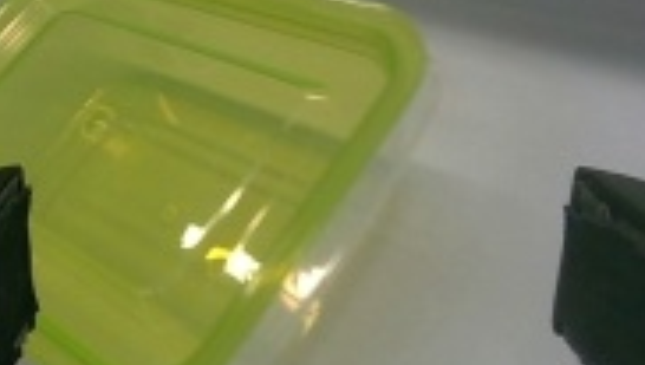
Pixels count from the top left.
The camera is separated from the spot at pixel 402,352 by 19 cm.
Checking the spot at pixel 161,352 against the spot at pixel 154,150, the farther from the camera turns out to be the spot at pixel 154,150.
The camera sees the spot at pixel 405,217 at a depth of 21 cm.
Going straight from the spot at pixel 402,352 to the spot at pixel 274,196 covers 6 cm.
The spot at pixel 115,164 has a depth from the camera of 24 cm.
